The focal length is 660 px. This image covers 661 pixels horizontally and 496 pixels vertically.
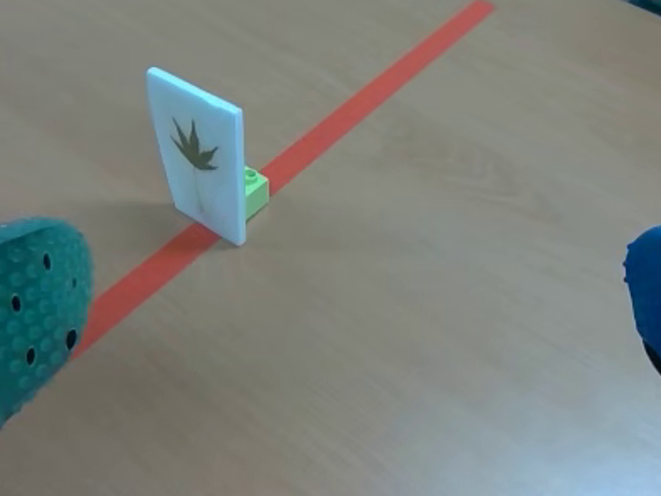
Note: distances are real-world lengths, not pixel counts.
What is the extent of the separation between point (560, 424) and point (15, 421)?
259 millimetres

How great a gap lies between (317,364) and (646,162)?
0.890ft

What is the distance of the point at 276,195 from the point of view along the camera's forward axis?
0.414m

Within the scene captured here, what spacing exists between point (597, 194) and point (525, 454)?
0.189 metres

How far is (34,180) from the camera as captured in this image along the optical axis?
1.384 ft

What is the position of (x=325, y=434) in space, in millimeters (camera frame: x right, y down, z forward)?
(-2, 89, 319)

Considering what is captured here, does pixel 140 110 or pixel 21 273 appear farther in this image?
pixel 140 110

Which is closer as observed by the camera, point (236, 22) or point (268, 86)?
point (268, 86)

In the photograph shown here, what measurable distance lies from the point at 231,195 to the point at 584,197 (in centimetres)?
22.5

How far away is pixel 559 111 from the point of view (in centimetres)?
46.5

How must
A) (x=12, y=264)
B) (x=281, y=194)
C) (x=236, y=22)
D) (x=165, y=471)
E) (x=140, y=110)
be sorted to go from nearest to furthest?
1. (x=12, y=264)
2. (x=165, y=471)
3. (x=281, y=194)
4. (x=140, y=110)
5. (x=236, y=22)

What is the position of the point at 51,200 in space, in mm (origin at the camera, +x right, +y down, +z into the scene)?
(-163, -28, 411)

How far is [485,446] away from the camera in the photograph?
31.3 centimetres

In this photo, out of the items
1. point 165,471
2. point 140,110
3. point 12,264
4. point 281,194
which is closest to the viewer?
point 12,264

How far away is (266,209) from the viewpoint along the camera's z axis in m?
0.407

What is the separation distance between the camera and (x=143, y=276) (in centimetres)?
37.7

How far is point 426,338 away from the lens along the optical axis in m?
0.350

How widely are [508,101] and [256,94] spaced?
0.183m

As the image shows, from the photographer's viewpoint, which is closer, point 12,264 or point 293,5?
point 12,264

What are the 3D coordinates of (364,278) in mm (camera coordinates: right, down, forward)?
(20, 17, 375)

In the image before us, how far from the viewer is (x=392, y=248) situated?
1.273 feet

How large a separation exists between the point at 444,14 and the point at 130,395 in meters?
0.388

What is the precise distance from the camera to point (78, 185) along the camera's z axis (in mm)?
419
